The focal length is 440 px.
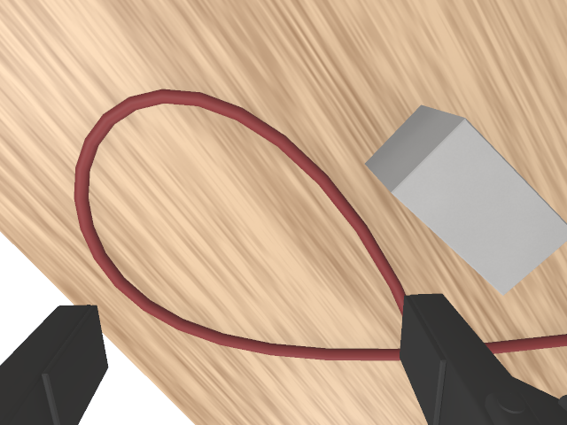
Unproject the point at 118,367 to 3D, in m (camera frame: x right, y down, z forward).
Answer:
(-0.100, 0.094, 0.268)

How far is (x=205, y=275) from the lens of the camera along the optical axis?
0.249 m

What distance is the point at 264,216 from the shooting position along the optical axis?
0.238m

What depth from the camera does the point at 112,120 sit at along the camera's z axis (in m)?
0.213

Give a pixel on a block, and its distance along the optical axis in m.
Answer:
(469, 196), 0.180 m

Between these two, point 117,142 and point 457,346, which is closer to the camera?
point 457,346

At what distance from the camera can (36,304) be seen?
0.828 ft

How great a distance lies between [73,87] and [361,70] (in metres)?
0.140

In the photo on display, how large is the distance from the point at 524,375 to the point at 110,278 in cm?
25.8

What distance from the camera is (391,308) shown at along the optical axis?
0.259m

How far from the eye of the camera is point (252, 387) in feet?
0.900

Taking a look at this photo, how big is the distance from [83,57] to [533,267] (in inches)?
8.91

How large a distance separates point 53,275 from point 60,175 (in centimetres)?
5.9

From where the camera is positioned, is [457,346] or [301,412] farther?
[301,412]

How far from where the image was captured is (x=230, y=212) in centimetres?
23.7

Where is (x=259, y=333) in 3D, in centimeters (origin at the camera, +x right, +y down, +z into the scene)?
(-1.4, 7.2, 26.2)

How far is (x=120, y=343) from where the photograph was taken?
261 mm

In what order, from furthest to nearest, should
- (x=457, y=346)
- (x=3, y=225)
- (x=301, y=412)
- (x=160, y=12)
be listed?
(x=301, y=412)
(x=3, y=225)
(x=160, y=12)
(x=457, y=346)
